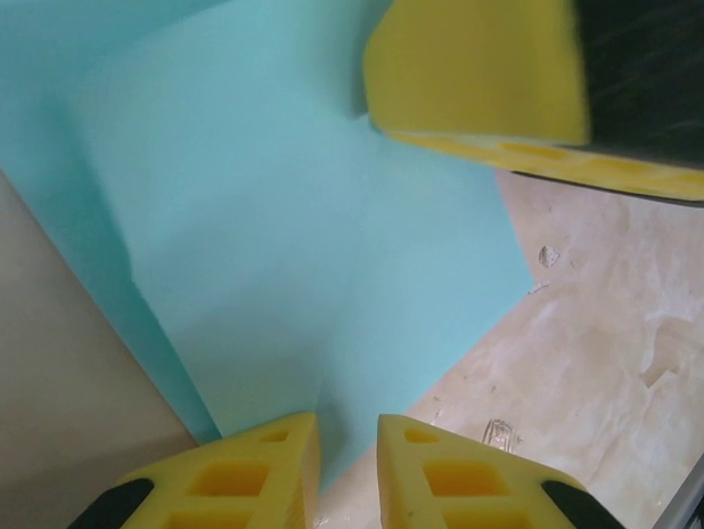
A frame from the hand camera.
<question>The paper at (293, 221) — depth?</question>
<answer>It's about 8.9 cm away.</answer>
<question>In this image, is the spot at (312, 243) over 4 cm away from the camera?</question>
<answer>Yes</answer>
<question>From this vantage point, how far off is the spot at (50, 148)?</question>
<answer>Its depth is about 6.6 cm.</answer>
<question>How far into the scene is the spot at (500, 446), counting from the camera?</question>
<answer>Approximately 13.2 cm.</answer>
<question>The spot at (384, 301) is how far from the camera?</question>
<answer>I'd say 10.4 cm.</answer>
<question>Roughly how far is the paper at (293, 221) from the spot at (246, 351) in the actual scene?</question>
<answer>approx 2.7 cm</answer>
